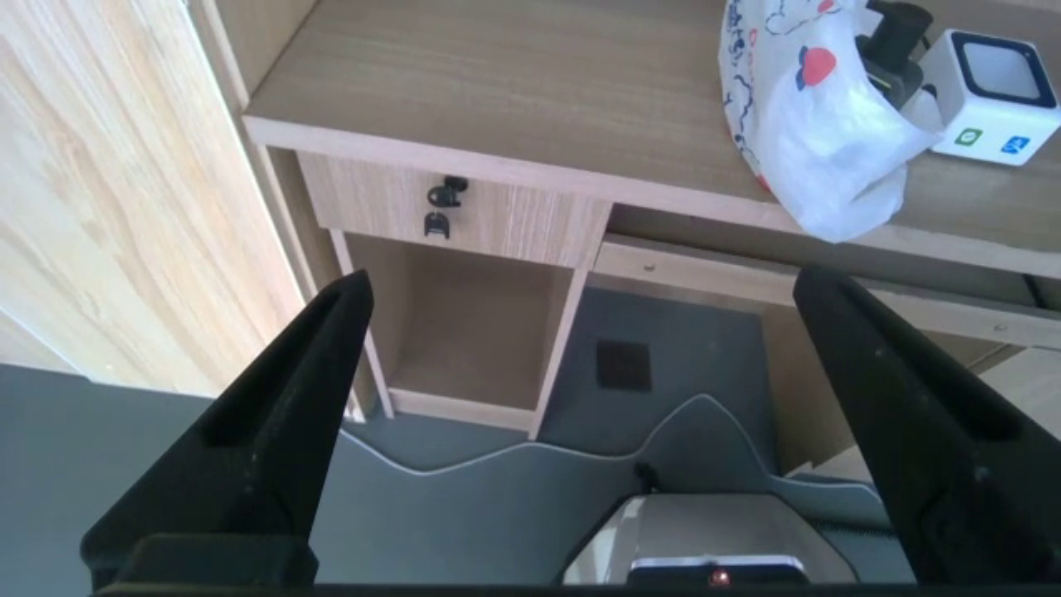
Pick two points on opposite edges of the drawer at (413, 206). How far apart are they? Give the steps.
Physical size ≈ 28.5 cm
Edges: (310, 190), (602, 236)
Apparent size = √((602 - 310)² + (236 - 190)²) = 296 px
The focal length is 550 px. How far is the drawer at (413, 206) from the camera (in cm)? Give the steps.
Distance = focal length · physical size / apparent size = 550 · 28.5 / 296 = 53.0 cm
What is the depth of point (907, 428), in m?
0.091
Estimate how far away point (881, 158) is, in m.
0.378
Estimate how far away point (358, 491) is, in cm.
96.7
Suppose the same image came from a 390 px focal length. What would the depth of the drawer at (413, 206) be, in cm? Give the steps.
Distance = focal length · physical size / apparent size = 390 · 28.5 / 296 = 37.6 cm
